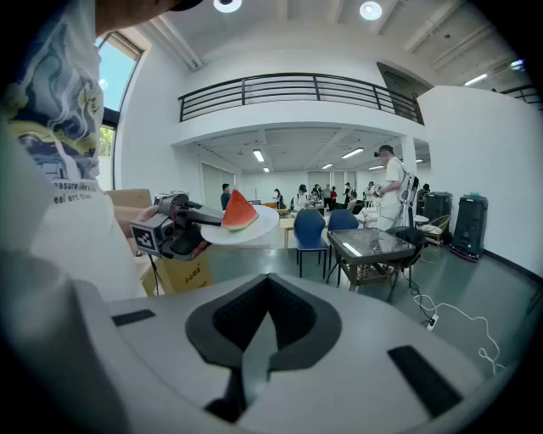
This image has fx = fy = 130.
Assess if the surface at column 348, row 232 is at a larger distance from the camera than the watermelon at column 239, row 213.

Yes

Assess if the surface at column 265, row 107 is at a larger distance from the camera than the plate at column 259, row 226.

Yes

Assess if the surface at column 260, row 197 is at a larger distance from the camera than the surface at column 265, row 96.

Yes

